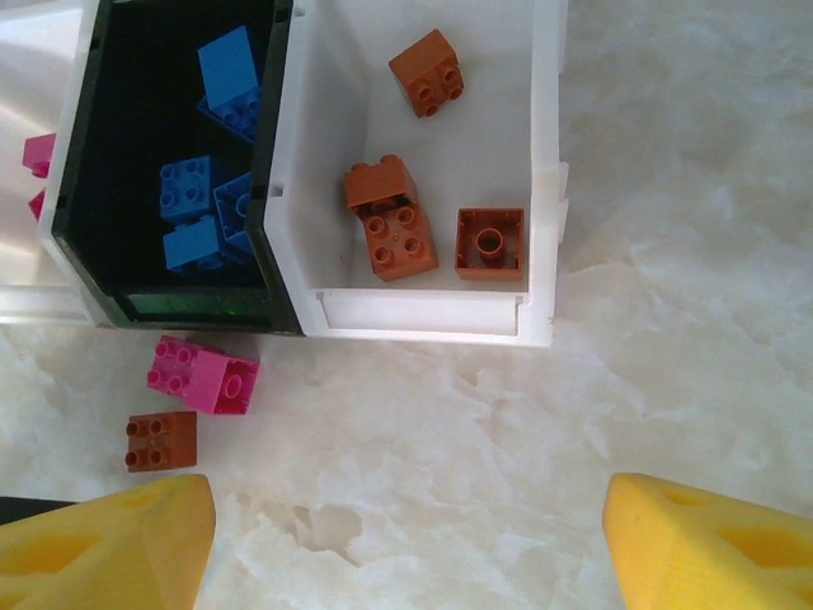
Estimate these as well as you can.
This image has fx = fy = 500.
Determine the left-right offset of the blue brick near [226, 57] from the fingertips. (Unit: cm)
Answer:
9.6 centimetres left
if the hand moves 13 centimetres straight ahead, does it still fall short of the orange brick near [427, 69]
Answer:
yes
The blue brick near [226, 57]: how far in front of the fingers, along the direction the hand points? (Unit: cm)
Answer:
about 23.0 centimetres
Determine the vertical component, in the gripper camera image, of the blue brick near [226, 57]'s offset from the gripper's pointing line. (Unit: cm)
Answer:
7.9 centimetres up
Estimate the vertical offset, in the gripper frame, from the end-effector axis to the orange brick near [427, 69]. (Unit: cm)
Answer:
7.3 centimetres up
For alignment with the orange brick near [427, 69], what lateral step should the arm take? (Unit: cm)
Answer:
1.1 centimetres right
